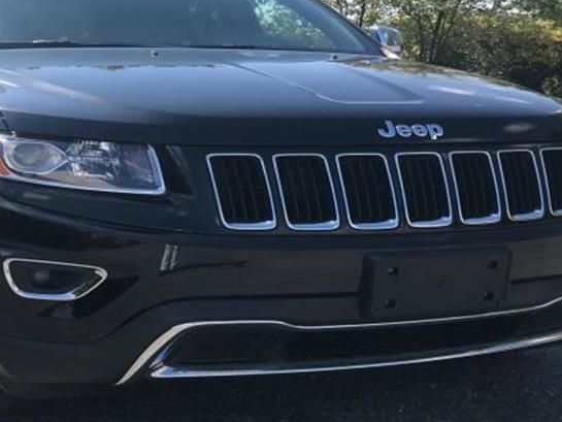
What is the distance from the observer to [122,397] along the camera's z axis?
315 cm

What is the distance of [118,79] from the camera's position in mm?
2753

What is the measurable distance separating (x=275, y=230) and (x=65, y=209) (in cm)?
57

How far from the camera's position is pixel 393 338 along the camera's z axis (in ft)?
9.00

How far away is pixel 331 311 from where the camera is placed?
249 cm

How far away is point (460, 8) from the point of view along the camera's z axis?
68.0ft

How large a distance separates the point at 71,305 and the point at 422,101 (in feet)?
4.08

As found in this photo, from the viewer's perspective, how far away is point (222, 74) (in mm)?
2943

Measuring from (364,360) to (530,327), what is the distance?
2.07 ft

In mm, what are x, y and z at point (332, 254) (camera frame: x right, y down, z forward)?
(140, 118, 2459)

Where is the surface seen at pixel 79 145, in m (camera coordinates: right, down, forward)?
(-0.55, -0.18, 2.42)

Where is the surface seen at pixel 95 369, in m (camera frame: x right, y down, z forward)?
(-0.51, 0.43, 2.43)

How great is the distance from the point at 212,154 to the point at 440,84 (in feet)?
3.56

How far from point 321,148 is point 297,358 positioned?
0.61 m

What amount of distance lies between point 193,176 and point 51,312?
53 centimetres

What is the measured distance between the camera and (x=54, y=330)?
7.88 ft

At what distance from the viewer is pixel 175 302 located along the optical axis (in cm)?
238

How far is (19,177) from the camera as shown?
2397mm
